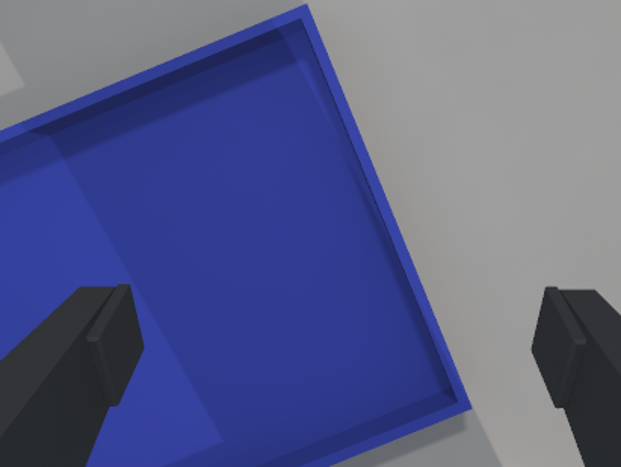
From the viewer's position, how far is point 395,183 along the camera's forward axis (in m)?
0.230

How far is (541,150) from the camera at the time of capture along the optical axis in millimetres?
224

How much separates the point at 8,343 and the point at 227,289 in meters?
0.098

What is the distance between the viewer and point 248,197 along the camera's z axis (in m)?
0.232

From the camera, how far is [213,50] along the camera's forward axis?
0.212 metres

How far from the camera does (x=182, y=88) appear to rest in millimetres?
230

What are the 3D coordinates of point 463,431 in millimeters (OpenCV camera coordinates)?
(67, 86, 237)

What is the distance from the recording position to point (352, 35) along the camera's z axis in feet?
0.740

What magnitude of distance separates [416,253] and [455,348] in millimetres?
45

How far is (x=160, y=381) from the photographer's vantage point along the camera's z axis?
242 millimetres

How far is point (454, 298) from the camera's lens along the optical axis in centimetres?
23.2

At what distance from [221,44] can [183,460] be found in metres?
0.176

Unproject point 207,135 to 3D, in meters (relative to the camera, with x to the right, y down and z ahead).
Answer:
(-0.044, -0.042, 0.231)

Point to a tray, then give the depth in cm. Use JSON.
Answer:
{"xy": [210, 268], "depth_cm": 23.6}
